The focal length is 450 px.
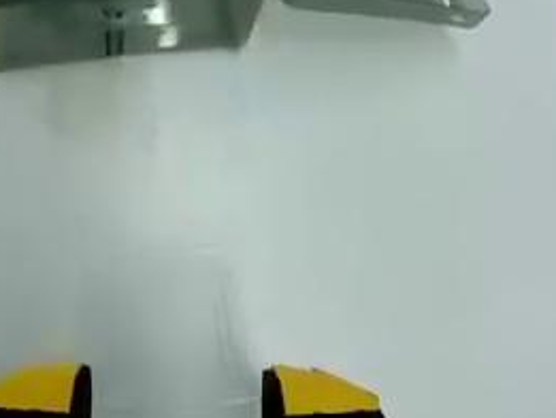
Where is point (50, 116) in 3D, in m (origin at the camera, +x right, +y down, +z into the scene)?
(-0.084, -0.034, 0.148)

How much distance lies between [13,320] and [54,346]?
0.052ft

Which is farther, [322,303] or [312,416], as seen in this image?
[322,303]

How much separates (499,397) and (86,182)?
7.36 inches

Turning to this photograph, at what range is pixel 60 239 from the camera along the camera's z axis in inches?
5.36

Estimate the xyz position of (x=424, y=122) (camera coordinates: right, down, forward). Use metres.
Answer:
(0.068, -0.037, 0.195)

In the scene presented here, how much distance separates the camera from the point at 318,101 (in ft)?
0.60

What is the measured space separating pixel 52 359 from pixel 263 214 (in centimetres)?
8.7

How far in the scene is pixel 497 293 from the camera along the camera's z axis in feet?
0.59

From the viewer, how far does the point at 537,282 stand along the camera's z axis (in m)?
0.19

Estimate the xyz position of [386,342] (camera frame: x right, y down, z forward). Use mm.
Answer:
(41, 48, 158)

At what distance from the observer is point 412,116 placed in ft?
0.64

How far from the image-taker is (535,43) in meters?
0.25

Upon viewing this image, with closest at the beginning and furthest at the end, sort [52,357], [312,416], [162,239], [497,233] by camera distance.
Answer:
[312,416] → [52,357] → [162,239] → [497,233]

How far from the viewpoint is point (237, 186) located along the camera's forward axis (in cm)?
16.0

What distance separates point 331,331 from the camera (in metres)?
0.15

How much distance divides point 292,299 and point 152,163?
0.225 ft

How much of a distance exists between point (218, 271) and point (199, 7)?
92 mm

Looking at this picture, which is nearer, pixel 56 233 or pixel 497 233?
pixel 56 233

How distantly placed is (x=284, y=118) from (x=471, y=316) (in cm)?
11.2

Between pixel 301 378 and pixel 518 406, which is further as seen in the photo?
pixel 518 406

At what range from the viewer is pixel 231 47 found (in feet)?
0.59

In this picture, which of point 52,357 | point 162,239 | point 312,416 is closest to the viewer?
point 312,416
